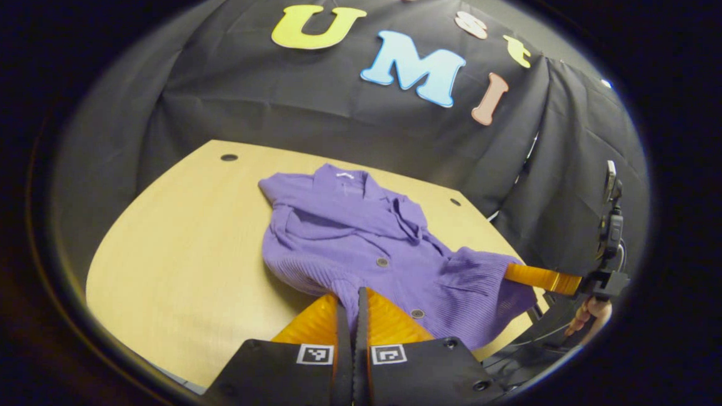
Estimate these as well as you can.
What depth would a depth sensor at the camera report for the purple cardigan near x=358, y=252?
36.7 centimeters
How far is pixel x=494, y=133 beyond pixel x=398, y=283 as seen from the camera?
45.7 centimeters
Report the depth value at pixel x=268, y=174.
54.8 centimeters
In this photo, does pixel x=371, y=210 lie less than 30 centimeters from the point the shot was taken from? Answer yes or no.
No
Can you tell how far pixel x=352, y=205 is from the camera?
46.9 centimeters
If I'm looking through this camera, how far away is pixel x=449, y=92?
65.3 centimeters
